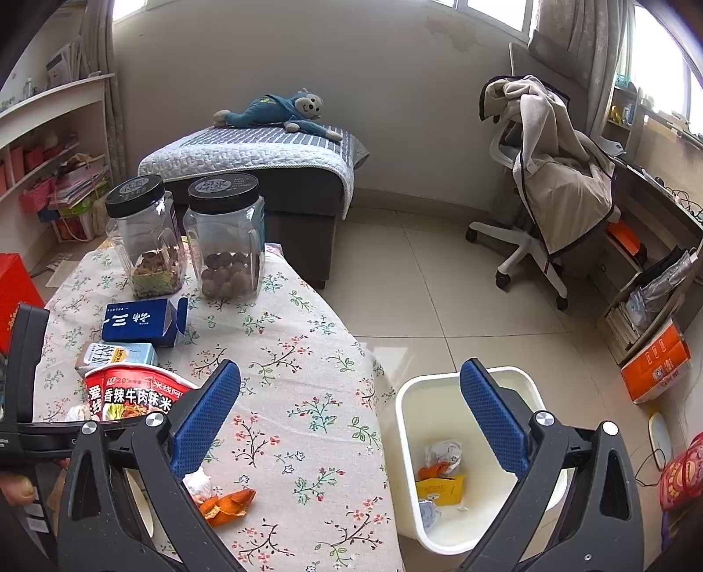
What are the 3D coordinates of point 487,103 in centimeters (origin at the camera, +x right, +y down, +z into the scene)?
(51.5, -70.1, 75.9)

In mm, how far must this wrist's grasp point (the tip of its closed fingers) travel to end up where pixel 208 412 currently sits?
73

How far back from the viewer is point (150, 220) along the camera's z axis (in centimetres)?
27.0

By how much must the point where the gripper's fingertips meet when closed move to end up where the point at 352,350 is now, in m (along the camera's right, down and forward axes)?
(-0.001, 0.042, 0.207)

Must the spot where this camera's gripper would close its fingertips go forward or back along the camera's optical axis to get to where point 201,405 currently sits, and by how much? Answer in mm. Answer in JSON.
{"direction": "back", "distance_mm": 54}

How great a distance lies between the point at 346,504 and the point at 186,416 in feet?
0.69

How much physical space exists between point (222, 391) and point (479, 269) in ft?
3.56

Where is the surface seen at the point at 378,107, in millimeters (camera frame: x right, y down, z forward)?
(113, -752, 952)

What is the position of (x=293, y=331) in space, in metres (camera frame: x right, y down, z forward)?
(-0.076, 0.056, 0.346)

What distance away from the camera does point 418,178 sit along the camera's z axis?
1.18 meters

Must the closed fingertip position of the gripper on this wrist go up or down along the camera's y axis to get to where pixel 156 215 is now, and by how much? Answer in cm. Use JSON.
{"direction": "up", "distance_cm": 12.9}

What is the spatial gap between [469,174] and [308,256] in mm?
965

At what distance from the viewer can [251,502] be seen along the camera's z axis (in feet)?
0.58

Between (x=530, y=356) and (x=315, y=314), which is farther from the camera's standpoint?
(x=530, y=356)

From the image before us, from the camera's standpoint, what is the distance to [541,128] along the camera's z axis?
568mm

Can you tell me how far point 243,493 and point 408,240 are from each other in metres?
1.04

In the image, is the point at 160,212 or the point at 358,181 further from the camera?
the point at 358,181

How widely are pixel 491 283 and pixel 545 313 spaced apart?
26.7 centimetres

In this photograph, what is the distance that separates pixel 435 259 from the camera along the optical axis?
39.68 inches

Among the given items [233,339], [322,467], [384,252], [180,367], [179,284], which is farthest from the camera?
[384,252]

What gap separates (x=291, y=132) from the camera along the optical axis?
0.69 m

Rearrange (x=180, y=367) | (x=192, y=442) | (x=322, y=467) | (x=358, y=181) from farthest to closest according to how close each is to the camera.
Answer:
(x=358, y=181), (x=180, y=367), (x=322, y=467), (x=192, y=442)

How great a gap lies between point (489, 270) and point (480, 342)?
0.42m

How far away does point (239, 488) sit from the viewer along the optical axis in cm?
18.8

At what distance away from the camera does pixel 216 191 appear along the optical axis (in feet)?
0.91

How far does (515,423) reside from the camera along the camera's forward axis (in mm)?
66
